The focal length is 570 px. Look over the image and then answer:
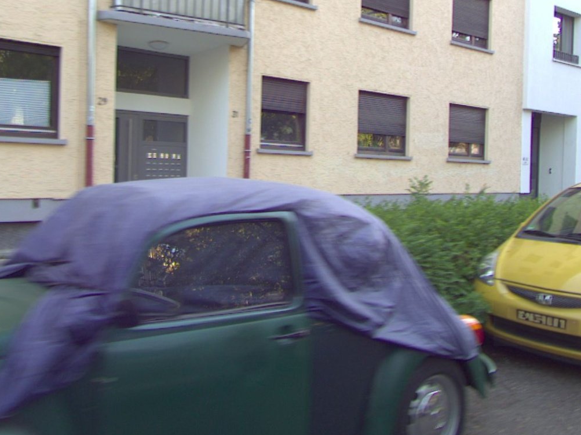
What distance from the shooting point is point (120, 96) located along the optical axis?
9.79m

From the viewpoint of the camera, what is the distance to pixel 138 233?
2164mm

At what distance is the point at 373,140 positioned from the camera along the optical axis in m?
13.1

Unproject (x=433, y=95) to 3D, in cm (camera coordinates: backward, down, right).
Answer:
(-1387, -281, 335)

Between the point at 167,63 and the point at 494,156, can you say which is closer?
the point at 167,63

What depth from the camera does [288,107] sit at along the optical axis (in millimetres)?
10978

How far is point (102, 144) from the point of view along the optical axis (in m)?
8.37

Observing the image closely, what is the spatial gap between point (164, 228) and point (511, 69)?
620 inches

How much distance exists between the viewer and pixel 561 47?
18427 mm

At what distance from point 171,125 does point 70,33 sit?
3438 mm

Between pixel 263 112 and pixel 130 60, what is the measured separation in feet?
9.90

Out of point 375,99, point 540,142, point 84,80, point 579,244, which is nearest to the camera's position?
point 579,244

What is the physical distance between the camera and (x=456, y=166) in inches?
577

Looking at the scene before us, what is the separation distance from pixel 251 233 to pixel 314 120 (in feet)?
29.6

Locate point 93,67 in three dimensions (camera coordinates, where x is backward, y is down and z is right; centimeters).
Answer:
(-818, -216, -297)

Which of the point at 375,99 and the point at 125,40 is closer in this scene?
the point at 125,40

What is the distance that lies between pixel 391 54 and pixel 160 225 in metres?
11.3

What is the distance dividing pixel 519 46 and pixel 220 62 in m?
10.0

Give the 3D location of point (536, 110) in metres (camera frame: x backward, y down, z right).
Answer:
(-18.87, -3.28, 7.68)

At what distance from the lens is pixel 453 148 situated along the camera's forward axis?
14.8m

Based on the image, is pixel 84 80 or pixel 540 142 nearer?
pixel 84 80

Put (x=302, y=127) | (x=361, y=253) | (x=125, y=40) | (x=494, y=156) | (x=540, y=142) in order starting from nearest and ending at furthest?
(x=361, y=253) → (x=125, y=40) → (x=302, y=127) → (x=494, y=156) → (x=540, y=142)

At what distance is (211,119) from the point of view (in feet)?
33.3
